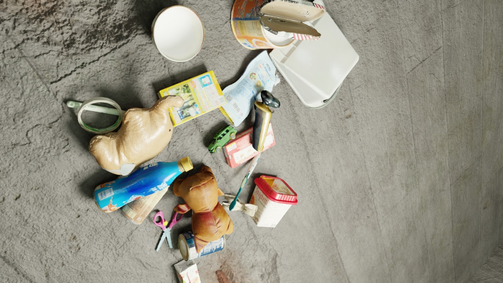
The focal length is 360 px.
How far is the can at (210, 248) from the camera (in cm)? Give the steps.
Edges: (179, 250), (224, 235)
Real size ≈ 13.0 cm
Apparent size = sqrt((224 - 179)^2 + (250 - 235)^2) = 47 px
Distance = focal length * real size / apparent size = 360 * 13.0 / 47 = 99.6 cm
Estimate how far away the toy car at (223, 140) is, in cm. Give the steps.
Edges: (208, 150), (235, 127)
Real size ≈ 9.0 cm
Apparent size = sqrt((235 - 208)^2 + (150 - 127)^2) = 35 px
Distance = focal length * real size / apparent size = 360 * 9.0 / 35 = 92.6 cm
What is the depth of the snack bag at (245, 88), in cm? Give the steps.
Edges: (273, 63), (223, 115)
Real size ≈ 18.6 cm
Apparent size = sqrt((273 - 223)^2 + (115 - 63)^2) = 72 px
Distance = focal length * real size / apparent size = 360 * 18.6 / 72 = 93.0 cm
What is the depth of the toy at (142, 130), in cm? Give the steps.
Edges: (99, 165), (183, 99)
Real size ≈ 22.9 cm
Apparent size = sqrt((183 - 99)^2 + (165 - 99)^2) = 107 px
Distance = focal length * real size / apparent size = 360 * 22.9 / 107 = 77.0 cm
